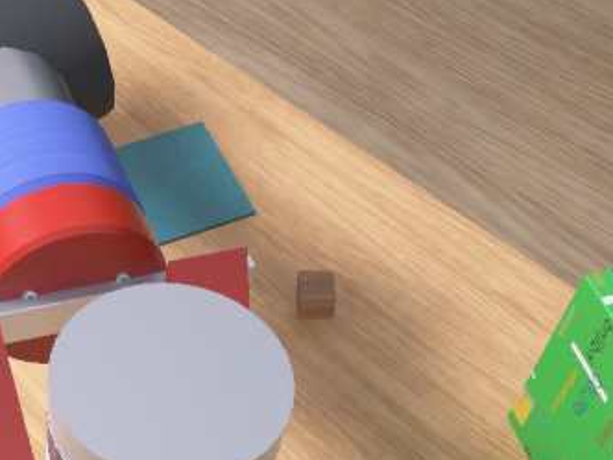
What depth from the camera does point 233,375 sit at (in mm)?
226

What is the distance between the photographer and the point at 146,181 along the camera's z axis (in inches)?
28.16

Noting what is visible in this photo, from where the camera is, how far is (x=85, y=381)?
0.703 feet

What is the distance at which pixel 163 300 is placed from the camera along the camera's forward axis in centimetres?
23.9

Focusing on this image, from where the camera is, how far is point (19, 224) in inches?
11.59

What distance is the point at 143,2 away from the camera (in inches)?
90.76

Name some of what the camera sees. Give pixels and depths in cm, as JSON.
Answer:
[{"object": "tile", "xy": [183, 183], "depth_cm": 71.7}]
